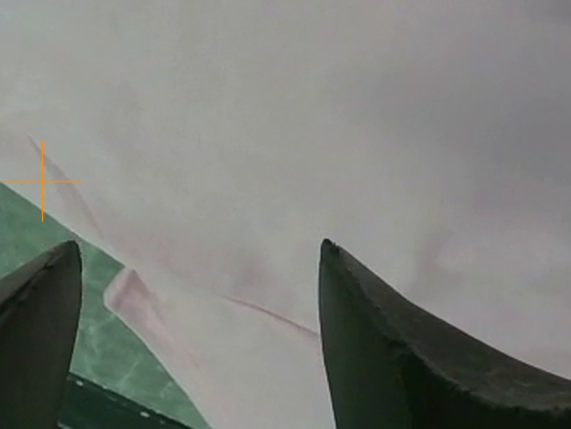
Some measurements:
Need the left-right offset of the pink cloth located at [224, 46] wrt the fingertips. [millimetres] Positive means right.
6

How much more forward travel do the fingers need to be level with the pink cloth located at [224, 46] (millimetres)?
109

